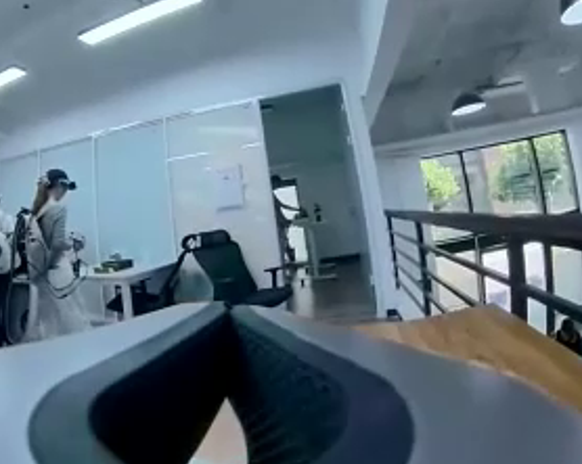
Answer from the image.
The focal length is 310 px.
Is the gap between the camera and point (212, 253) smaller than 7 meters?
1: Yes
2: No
1: Yes
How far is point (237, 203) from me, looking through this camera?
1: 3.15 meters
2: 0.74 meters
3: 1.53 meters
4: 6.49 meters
1: 3.15 meters
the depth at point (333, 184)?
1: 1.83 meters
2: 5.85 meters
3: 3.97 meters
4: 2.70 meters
2: 5.85 meters
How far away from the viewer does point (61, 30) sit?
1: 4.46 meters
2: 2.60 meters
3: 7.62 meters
2: 2.60 meters
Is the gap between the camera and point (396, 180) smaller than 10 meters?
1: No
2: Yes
2: Yes
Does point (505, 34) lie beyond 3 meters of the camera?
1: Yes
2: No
1: Yes
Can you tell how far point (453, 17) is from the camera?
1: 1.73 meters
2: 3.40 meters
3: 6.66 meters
2: 3.40 meters
